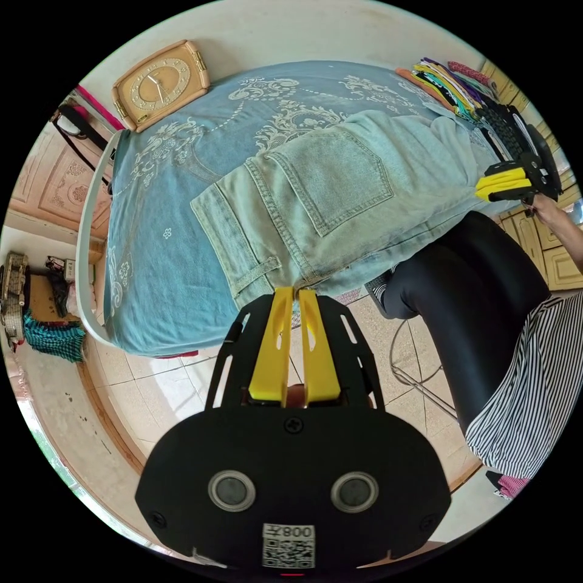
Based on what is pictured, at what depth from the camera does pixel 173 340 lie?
232 mm

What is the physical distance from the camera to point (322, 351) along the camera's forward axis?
0.254 feet

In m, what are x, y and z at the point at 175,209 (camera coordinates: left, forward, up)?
(0.200, 0.227, 0.146)

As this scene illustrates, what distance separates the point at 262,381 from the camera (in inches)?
2.54

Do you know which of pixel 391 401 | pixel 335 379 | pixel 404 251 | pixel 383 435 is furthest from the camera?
pixel 391 401

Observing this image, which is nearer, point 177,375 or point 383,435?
point 383,435

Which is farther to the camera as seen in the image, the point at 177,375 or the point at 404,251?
the point at 177,375

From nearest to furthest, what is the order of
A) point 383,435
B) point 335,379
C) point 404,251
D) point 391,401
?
1. point 383,435
2. point 335,379
3. point 404,251
4. point 391,401

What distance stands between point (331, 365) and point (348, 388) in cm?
1.3

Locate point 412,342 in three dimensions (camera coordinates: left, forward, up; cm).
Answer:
(-54.0, 64.9, -21.1)

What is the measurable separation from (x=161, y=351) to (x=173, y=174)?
13.39 inches

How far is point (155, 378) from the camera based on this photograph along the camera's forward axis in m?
0.696

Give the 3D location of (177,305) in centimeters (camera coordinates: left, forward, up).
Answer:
(17.2, 21.8, -1.5)

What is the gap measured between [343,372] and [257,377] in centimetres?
3.7

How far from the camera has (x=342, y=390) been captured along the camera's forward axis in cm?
6.3

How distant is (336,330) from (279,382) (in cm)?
4.1

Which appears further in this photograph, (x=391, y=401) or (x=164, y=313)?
(x=391, y=401)

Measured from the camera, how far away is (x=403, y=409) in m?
0.657

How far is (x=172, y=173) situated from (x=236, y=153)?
6.01 inches

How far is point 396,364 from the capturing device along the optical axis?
648 millimetres

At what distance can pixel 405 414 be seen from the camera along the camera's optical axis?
0.657 m

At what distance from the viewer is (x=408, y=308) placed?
295 millimetres
